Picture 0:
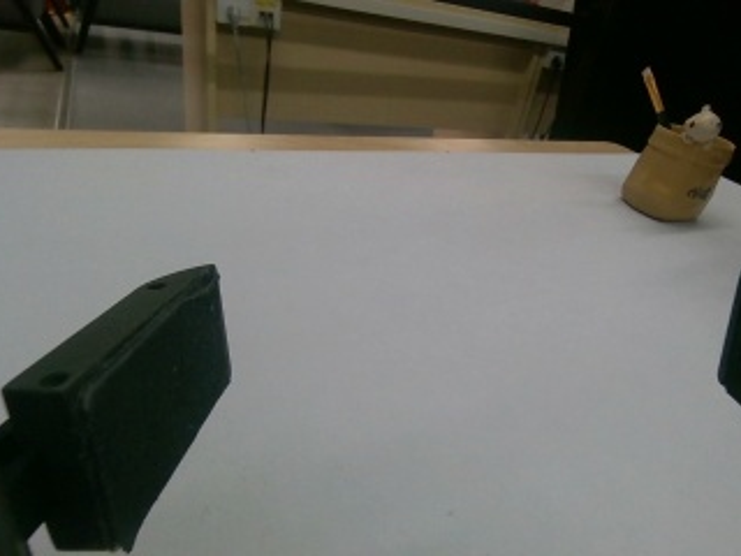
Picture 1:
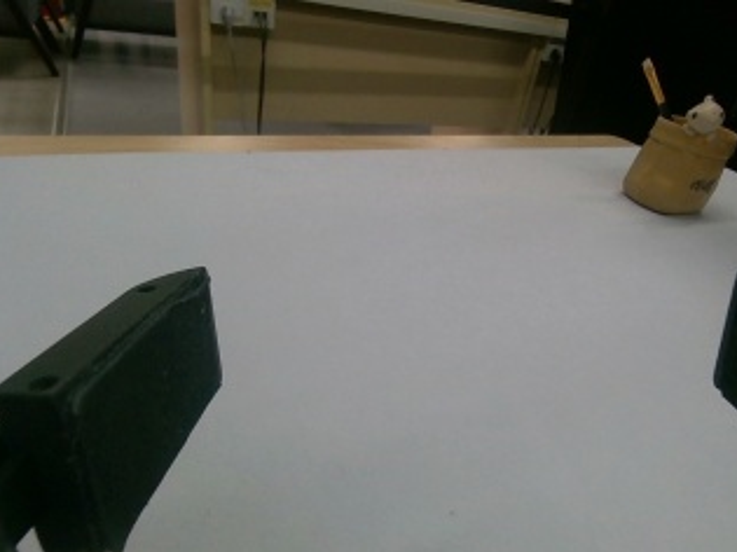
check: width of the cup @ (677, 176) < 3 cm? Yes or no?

no

